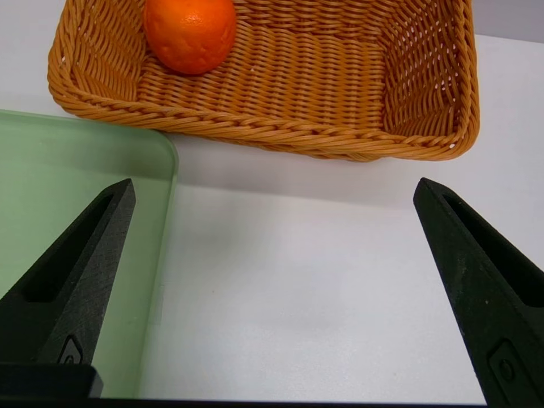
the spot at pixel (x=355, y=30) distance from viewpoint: 35.8 cm
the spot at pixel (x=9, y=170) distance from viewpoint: 29.2 cm
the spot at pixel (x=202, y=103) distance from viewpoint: 32.2 cm
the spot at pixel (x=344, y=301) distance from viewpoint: 30.5 cm
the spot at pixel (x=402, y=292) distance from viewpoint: 31.5 cm
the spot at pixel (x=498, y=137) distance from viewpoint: 38.0 cm
